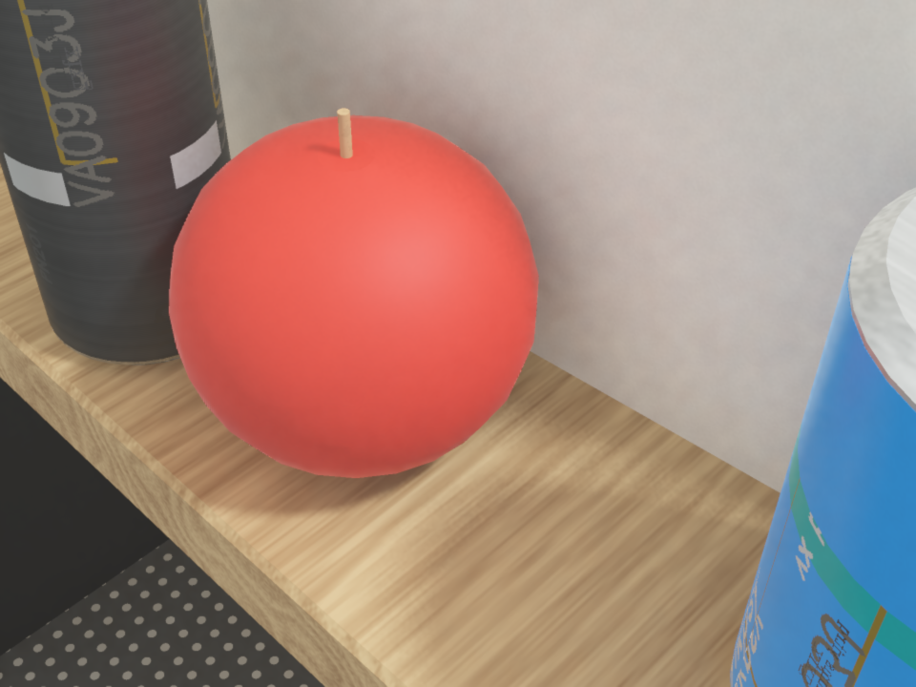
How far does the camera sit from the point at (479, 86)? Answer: 0.269 metres
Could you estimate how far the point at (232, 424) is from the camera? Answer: 0.250 metres
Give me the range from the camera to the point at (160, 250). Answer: 0.277 metres
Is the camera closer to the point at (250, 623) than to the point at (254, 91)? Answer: no
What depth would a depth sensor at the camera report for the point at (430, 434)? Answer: 0.244 metres
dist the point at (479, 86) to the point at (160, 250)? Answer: 0.083 metres
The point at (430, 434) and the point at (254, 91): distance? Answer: 0.133 metres
